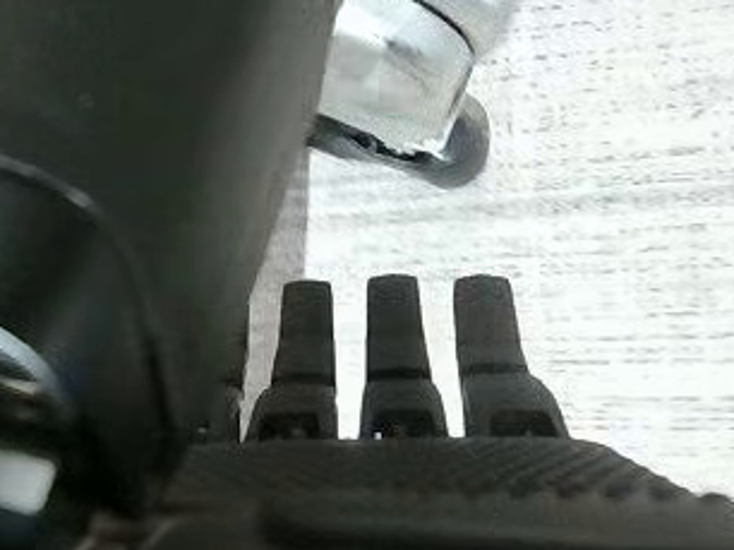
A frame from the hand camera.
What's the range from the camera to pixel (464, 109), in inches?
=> ~23.7 inches
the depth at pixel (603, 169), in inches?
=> ~24.4 inches
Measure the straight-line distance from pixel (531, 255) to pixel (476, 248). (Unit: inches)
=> ~1.8 inches
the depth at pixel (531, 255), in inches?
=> ~24.7 inches
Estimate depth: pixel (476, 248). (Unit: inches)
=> ~24.8 inches
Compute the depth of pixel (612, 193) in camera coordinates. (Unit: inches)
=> ~24.4 inches
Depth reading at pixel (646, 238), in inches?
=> ~24.4 inches
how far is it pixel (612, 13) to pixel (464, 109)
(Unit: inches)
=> ~5.7 inches
